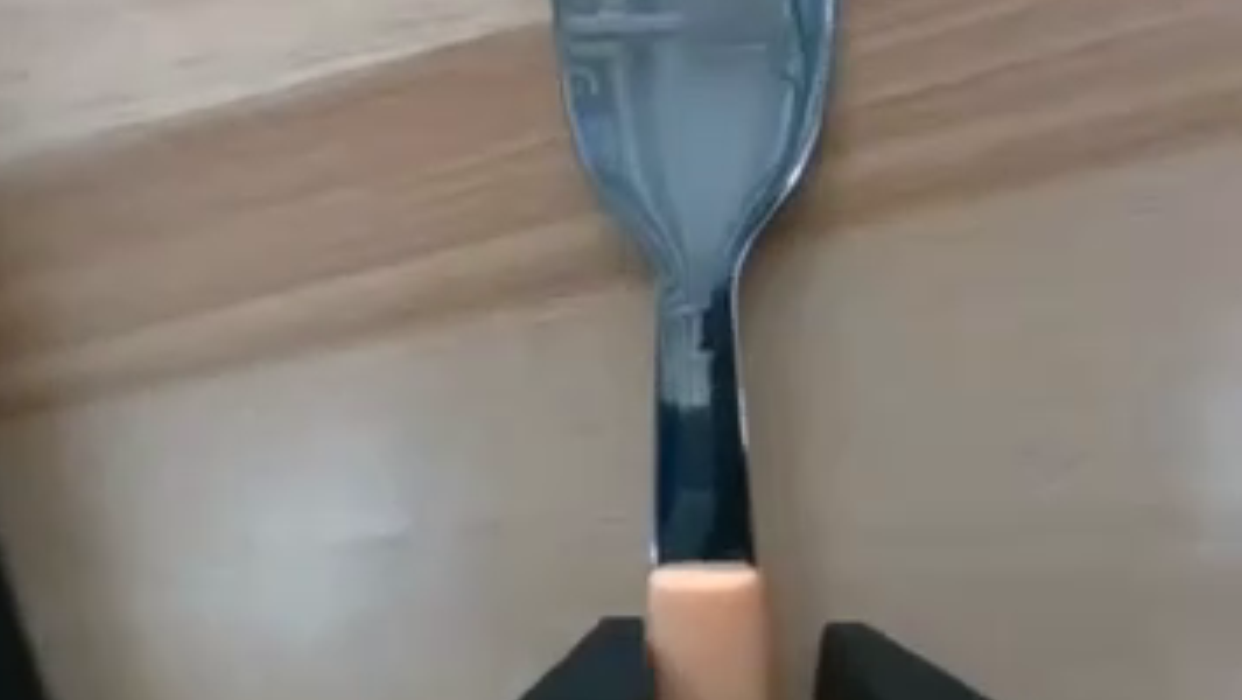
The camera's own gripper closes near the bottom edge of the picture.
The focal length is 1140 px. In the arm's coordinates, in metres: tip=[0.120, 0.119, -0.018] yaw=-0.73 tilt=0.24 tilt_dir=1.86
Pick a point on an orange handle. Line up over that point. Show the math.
Orange handle: at (708, 670)
Spot straight below the gripper: (741, 666)
Error right in the image ≈ -0.001 m
Error up in the image ≈ 0.006 m
Image right, in the arm's axes = (cos(yaw), sin(yaw)) = (cos(-0.73), sin(-0.73)) = (0.745, -0.667)
Image up, in the arm's axes = (-sin(yaw), cos(yaw)) = (0.667, 0.745)
Move = error right · image right + error up · image up = -0.001 · (0.745, -0.667) + 0.006 · (0.667, 0.745) = (0.003, 0.005) m
Goal = tip + move = (0.120, 0.119) + (0.003, 0.005) = (0.123, 0.124) m
Length of the move = √(0.003² + 0.005²) = 0.006 m
Lined up to begin with (within 0.02 m)? 0.006 < 0.02, so yes
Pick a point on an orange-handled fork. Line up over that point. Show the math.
Orange-handled fork: at (697, 246)
Spot straight below the gripper: (741, 666)
Error right in the image ≈ -0.003 m
Error up in the image ≈ 0.040 m
Image right, in the arm's axes = (cos(yaw), sin(yaw)) = (cos(-0.73), sin(-0.73)) = (0.745, -0.667)
Image up, in the arm's axes = (-sin(yaw), cos(yaw)) = (0.667, 0.745)
Move = error right · image right + error up · image up = -0.003 · (0.745, -0.667) + 0.040 · (0.667, 0.745) = (0.024, 0.032) m
Goal = tip + move = (0.120, 0.119) + (0.024, 0.032) = (0.144, 0.151) m
Length of the move = √(0.024² + 0.032²) = 0.040 m
Lined up to begin with (within 0.02 m)? 0.040 ≥ 0.02, so no
